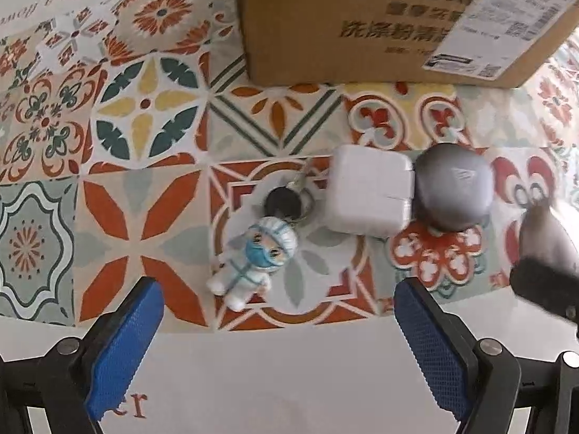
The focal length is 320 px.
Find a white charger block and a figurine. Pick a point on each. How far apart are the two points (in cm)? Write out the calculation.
White charger block: pixel (371, 183), depth ≈ 16.0 cm
Figurine: pixel (271, 243), depth ≈ 15.3 cm
Offset in the image plane ≈ 5.8 cm
Depth offset = 16.0 − 15.3 = 0.7 cm
Straight-line distance = √(offset in the image plane² + depth offset²) = √(5.8² + 0.7²) = 5.8 cm
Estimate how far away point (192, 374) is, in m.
0.155
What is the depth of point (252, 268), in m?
0.156
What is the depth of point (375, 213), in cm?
15.5
